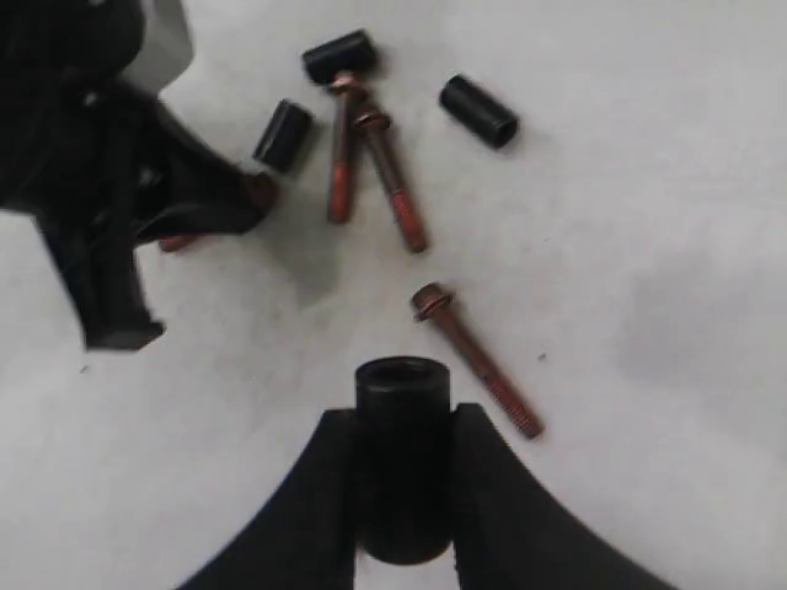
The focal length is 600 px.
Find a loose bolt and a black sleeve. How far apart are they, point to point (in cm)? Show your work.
Loose bolt: at (474, 359), depth ≈ 24.2 cm
Black sleeve: at (402, 385), depth ≈ 10.6 cm
Gap across the image ≈ 3.4 cm
Depth gap = 24.2 − 10.6 = 13.6 cm
Distance = √(gap across the image² + depth gap²) = √(3.4² + 13.6²) = 14.0 cm
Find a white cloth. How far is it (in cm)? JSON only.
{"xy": [664, 161], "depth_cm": 24.3}
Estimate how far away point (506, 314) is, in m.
0.250
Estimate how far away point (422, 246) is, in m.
0.261
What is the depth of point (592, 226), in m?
0.246
